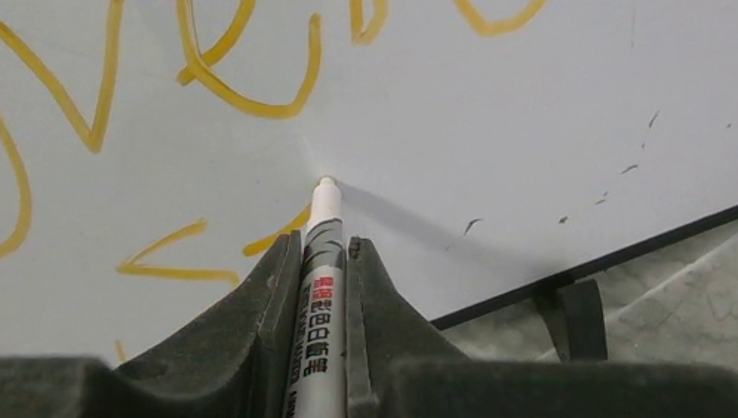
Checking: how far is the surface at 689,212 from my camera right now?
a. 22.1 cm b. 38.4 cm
a. 22.1 cm
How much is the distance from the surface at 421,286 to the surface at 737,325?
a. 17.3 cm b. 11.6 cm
b. 11.6 cm
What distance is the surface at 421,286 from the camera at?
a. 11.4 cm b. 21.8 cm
b. 21.8 cm
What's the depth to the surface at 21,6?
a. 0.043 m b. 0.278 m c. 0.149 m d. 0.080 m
c. 0.149 m
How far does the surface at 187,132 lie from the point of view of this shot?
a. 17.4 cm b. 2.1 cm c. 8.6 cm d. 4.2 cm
a. 17.4 cm
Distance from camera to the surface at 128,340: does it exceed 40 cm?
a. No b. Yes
a. No
